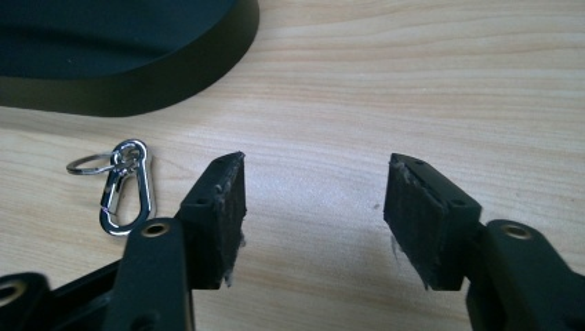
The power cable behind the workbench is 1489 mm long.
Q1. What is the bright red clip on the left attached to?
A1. It's silver, not red; a ring is attached.

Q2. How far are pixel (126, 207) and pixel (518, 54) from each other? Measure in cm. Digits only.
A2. 21.4

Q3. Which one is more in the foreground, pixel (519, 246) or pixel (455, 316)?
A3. pixel (519, 246)

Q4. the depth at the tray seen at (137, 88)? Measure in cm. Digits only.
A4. 15.2

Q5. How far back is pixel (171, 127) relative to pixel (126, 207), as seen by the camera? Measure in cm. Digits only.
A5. 2.1

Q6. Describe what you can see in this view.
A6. My two black gripper fingers reach in from the bottom, held apart over a pale wood-grain surface. A shiny silver carabiner with a ring lies to the left. Part of a dark, rounded tray-like object is at the top left.

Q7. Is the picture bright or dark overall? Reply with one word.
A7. Bright

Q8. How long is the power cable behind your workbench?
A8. The power cable behind the workbench is 1489 mm long.

